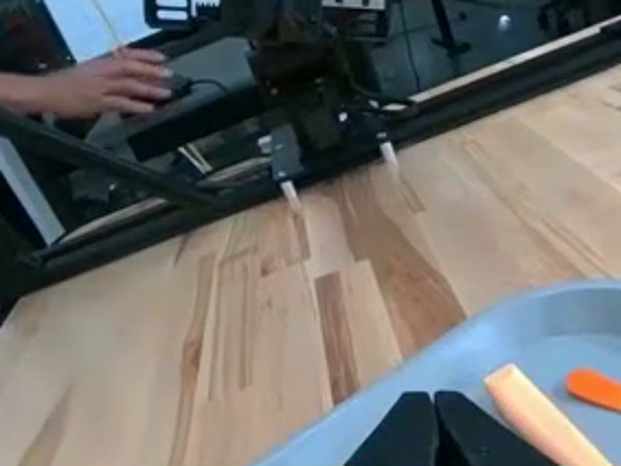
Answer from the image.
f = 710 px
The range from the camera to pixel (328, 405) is 39 cm.
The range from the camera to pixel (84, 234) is 82 cm.
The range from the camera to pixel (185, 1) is 56 cm.
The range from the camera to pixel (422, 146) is 73 cm.
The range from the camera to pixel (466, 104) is 74 cm.
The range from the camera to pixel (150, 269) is 70 cm.
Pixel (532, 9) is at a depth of 329 cm.
